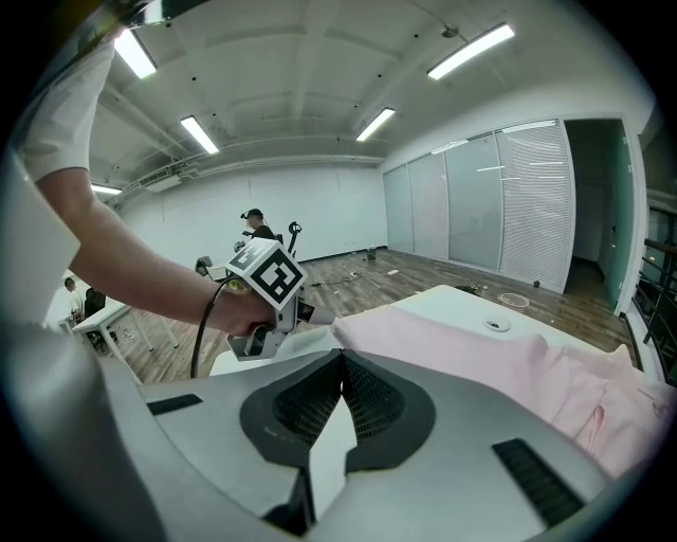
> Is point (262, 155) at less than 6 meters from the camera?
yep
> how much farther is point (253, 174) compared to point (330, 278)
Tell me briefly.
Around 0.50 meters deeper.
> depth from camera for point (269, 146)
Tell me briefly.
3.30 meters from the camera.
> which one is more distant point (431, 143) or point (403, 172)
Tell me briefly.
Farther: point (403, 172)
